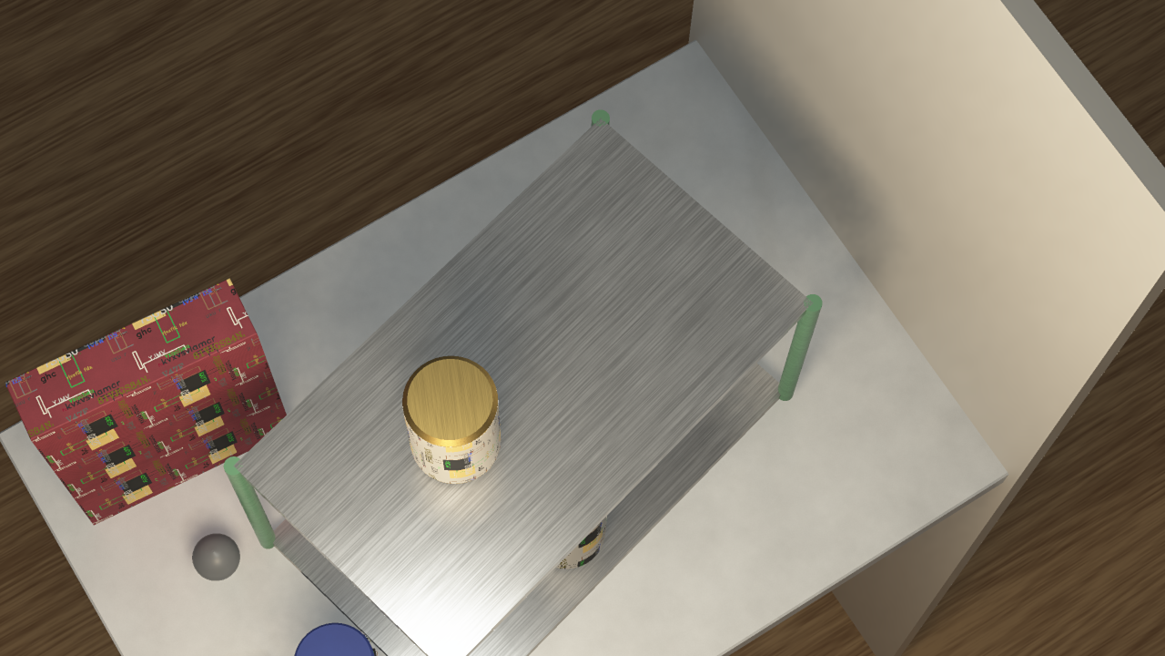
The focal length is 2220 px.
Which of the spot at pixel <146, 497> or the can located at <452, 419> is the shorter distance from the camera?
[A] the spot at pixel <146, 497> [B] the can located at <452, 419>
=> [B]
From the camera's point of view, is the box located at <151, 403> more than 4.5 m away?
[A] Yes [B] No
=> [B]
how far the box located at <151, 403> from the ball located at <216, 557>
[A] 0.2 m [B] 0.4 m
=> [A]
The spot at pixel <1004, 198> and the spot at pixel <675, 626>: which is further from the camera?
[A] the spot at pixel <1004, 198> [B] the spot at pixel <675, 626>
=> [B]
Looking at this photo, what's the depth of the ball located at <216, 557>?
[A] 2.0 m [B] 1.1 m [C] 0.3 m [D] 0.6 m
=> [A]
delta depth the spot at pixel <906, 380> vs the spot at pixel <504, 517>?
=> 0.3 m.
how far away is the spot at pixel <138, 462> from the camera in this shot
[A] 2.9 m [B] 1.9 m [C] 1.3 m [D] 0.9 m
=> [B]
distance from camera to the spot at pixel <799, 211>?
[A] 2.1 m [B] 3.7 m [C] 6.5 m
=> [A]
